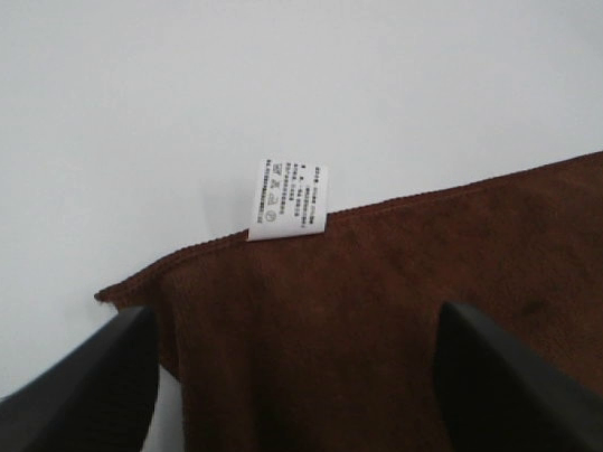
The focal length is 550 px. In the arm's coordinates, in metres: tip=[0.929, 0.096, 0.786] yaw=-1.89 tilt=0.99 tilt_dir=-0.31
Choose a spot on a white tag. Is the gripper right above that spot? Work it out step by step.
White tag: at (291, 192)
Spot straight below the gripper: (291, 413)
Gap right in the picture ~ -0.001 m
Gap up in the picture ~ 0.072 m
Picture right, in the arm's axes = (cos(yaw), sin(yaw)) = (cos(-1.89), sin(-1.89)) = (-0.314, -0.949)
Picture up, in the arm's axes = (-sin(yaw), cos(yaw)) = (0.949, -0.314)
Move = gap right * picture right + gap up * picture up = -0.001 * (-0.314, -0.949) + 0.072 * (0.949, -0.314) = (0.069, -0.022) m
Goal = tip + move = (0.929, 0.096) + (0.069, -0.022) = (0.998, 0.074) m
Length of the move = sqrt(0.069**2 + (-0.022)**2) = 0.072 m
Lined up (within 0.02 m)? 0.072 >= 0.02, so no
